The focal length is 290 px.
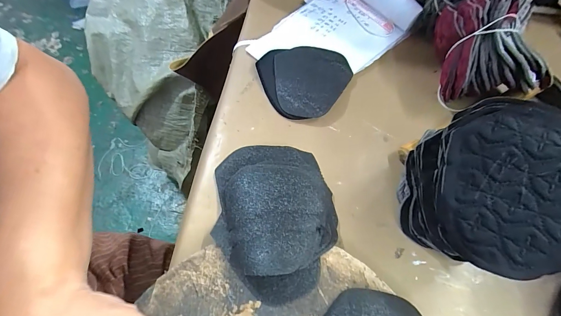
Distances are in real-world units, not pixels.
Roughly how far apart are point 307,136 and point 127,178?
3.056 ft

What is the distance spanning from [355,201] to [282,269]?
0.370ft

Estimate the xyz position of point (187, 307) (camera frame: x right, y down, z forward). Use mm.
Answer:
(-76, 123, 240)

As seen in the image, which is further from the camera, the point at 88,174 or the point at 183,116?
the point at 183,116

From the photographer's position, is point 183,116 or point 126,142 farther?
point 126,142

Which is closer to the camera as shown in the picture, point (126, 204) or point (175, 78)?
point (175, 78)

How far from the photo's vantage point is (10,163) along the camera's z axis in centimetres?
21.0

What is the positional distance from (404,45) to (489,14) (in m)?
0.12

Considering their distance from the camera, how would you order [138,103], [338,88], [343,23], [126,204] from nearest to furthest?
[338,88]
[343,23]
[138,103]
[126,204]

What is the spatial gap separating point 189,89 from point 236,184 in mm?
551

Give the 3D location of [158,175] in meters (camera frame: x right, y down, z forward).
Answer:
(-0.443, 0.064, 1.065)

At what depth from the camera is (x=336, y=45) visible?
40.6cm

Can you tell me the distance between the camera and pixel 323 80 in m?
0.36

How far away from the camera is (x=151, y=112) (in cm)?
78.1

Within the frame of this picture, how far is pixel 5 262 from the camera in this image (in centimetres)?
18.3

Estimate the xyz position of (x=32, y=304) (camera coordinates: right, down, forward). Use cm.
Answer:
(-14.9, 8.8, 17.5)

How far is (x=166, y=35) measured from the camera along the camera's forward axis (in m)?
0.76

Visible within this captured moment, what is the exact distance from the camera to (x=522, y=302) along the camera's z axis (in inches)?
10.20

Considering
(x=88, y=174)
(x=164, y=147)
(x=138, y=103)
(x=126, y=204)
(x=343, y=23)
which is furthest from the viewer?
(x=126, y=204)

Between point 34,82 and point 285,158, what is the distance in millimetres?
227

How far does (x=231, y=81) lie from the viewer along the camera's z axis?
15.02 inches

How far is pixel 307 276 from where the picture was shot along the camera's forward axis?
0.25 meters

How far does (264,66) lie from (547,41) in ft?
1.33
